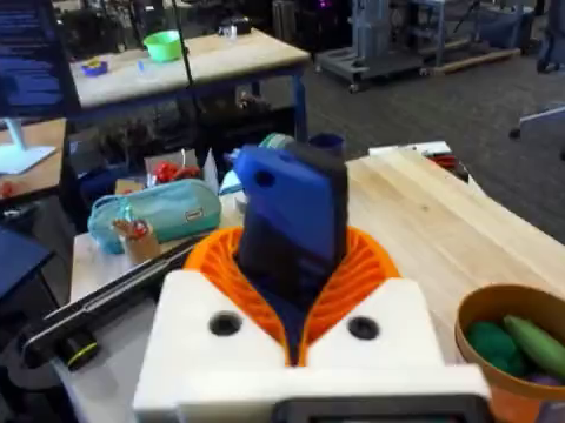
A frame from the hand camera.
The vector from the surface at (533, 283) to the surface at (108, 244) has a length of 2.3 ft.
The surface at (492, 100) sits 11.1 ft from the camera.
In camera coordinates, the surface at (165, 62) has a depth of 7.9 ft.
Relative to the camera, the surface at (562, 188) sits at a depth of 7.6 ft.
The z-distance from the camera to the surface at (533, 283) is 2.1 ft.
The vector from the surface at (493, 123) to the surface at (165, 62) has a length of 7.3 ft.
